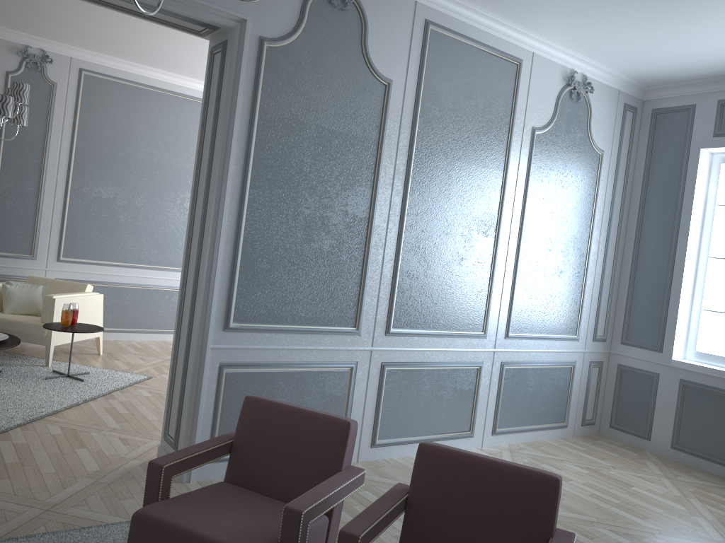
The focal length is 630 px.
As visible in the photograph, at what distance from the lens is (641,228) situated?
486 cm

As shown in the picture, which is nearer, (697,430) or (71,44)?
(697,430)

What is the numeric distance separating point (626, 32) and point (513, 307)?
1865mm

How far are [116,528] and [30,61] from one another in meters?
4.73

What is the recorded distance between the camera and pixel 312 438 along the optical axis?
2.19 m

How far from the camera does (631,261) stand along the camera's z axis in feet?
16.1

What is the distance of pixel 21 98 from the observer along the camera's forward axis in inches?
169

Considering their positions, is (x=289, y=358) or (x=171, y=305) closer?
(x=289, y=358)

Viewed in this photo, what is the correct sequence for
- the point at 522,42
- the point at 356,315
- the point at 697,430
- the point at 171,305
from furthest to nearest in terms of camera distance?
the point at 171,305
the point at 697,430
the point at 522,42
the point at 356,315

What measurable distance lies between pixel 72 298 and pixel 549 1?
4152mm

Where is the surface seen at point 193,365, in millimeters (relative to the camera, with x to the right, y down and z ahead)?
(-809, 505, 3006)

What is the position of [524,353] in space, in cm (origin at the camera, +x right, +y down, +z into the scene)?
(113, 65, 438)

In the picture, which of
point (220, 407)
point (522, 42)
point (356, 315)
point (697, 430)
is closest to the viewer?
point (220, 407)

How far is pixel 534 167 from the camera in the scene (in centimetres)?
427

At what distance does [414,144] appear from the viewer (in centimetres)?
363

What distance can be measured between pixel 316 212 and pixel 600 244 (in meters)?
2.53

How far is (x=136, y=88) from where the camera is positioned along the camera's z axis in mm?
6221

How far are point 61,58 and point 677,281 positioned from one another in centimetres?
561

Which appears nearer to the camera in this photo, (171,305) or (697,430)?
(697,430)

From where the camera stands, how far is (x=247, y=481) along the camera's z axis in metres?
2.24

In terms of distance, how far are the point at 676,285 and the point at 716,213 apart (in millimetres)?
607

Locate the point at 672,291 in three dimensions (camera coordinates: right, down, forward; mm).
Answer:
(2277, 229, 4616)

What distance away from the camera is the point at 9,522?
2425mm
